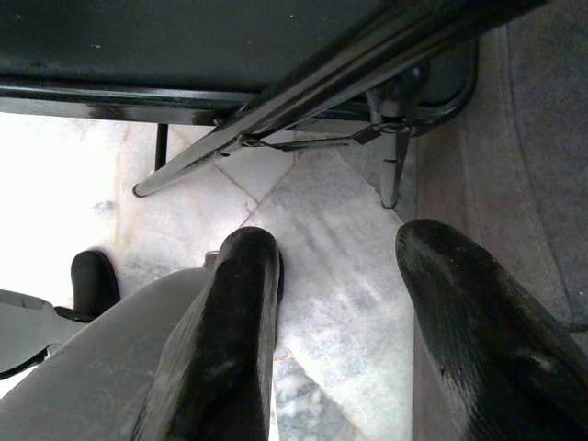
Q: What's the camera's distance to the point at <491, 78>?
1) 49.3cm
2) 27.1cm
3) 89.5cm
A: 2
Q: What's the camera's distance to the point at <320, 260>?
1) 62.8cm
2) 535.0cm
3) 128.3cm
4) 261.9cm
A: 1
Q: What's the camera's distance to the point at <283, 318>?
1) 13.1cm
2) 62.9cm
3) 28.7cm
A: 2
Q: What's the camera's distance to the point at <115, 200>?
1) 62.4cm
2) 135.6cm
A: 1
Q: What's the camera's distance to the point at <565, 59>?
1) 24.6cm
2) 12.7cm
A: 1
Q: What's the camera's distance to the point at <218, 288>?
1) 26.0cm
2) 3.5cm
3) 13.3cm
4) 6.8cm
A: 4
